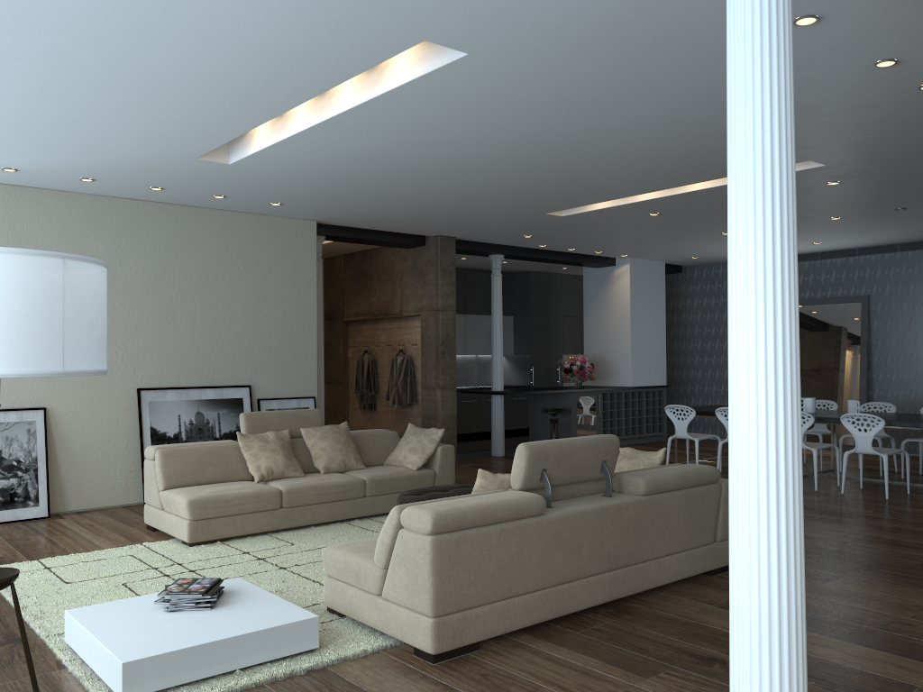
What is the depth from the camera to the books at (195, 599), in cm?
403.9
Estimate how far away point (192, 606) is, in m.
4.032
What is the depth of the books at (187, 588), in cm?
403.8
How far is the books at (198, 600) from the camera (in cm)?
403.9
